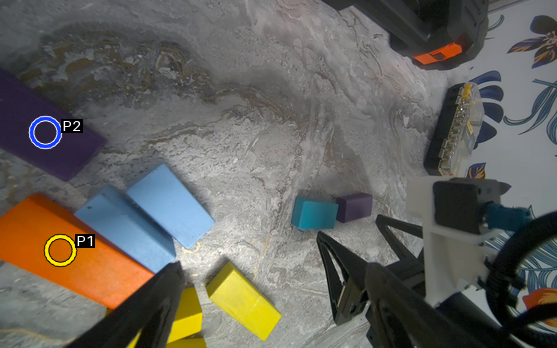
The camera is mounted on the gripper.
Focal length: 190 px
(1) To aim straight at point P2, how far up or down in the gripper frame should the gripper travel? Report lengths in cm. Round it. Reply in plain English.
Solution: Point P2 is 6 centimeters up.
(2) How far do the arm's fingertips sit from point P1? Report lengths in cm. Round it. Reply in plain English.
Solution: Looks like 12 centimeters.
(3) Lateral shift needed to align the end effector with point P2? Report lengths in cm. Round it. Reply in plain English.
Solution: About 12 centimeters to the left, I think.
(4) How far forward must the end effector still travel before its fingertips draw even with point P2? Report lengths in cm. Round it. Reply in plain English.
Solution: 4 centimeters forward.
